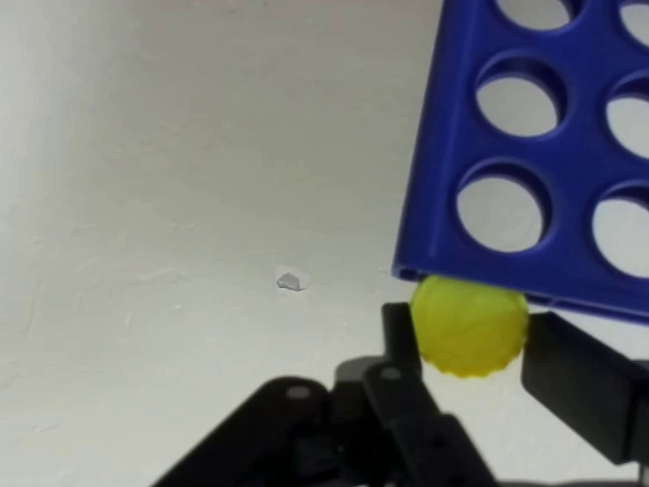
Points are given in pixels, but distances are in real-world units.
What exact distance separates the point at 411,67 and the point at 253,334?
0.182 metres

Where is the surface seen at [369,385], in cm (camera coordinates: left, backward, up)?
(-0.9, -12.1, -2.8)

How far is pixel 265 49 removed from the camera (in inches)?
14.75

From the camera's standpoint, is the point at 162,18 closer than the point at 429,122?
No

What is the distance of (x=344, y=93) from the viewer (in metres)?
0.369

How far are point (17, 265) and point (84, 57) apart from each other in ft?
0.404

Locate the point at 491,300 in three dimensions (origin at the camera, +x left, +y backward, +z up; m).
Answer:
(-0.043, -0.159, -0.015)

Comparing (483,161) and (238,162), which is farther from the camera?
(238,162)

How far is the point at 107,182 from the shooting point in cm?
35.2

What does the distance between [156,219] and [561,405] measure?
10.19 inches

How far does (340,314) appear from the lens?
0.338 m

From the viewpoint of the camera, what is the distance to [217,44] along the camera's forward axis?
375 mm

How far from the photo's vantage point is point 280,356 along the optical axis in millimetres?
332

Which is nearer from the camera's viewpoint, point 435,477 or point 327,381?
point 435,477

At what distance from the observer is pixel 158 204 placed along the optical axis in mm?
350

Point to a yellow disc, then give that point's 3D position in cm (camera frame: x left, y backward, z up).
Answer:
[467, 341], at (-3.7, -15.8, -2.5)

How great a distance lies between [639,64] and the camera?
0.559 feet

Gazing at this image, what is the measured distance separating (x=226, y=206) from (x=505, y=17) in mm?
209
